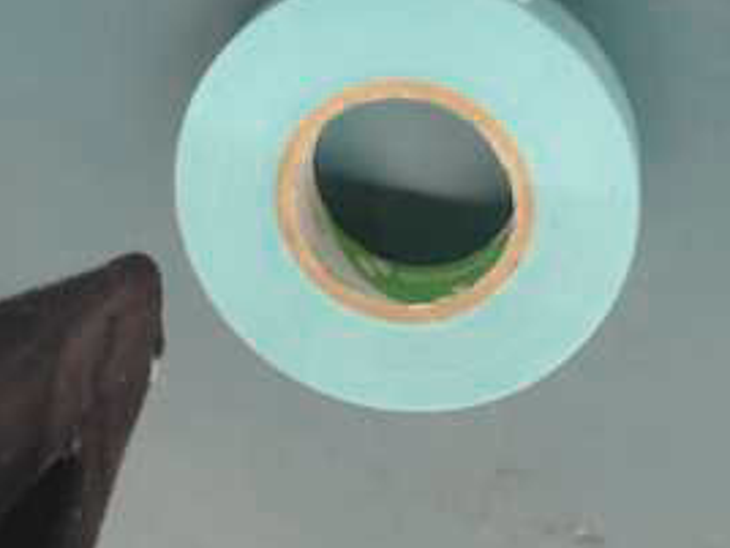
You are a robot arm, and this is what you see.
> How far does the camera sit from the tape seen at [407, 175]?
About 21.0 centimeters.
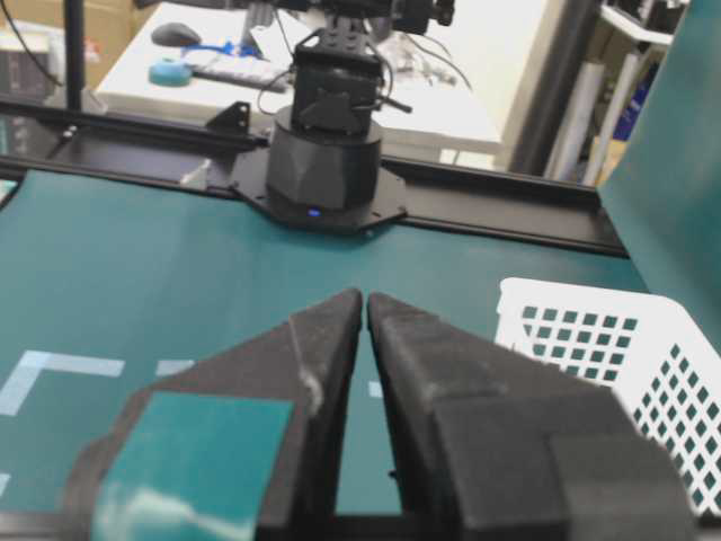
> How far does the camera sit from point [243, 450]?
About 8.2 centimeters.
